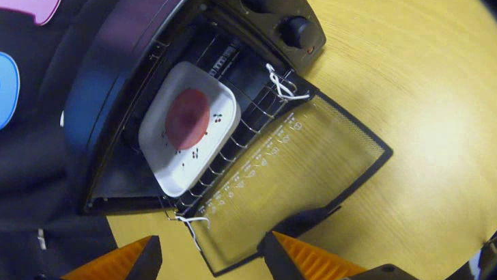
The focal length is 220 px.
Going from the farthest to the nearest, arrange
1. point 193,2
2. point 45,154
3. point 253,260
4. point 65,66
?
point 45,154 → point 65,66 → point 253,260 → point 193,2

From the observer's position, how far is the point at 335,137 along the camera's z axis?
0.797ft

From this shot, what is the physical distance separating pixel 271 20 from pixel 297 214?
0.769 feet

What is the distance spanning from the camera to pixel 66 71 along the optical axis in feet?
1.49

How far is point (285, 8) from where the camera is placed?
15.3cm

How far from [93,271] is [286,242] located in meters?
0.12

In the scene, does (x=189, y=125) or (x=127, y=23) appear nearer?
(x=127, y=23)

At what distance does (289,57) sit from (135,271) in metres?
0.24

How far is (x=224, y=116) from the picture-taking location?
8.82 inches

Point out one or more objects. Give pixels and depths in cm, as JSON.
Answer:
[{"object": "lowered oven door", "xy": [296, 193], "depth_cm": 25.6}]

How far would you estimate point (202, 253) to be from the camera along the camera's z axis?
317 mm

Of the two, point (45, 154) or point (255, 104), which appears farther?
point (45, 154)

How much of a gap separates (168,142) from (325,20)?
0.961 ft

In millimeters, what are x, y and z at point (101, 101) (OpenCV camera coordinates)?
(-119, -38, 153)

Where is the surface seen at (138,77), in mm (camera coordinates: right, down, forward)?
(-75, -51, 136)

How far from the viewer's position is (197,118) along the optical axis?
24.7 centimetres

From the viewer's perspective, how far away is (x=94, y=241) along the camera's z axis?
64.8cm

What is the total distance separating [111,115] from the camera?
14.3cm
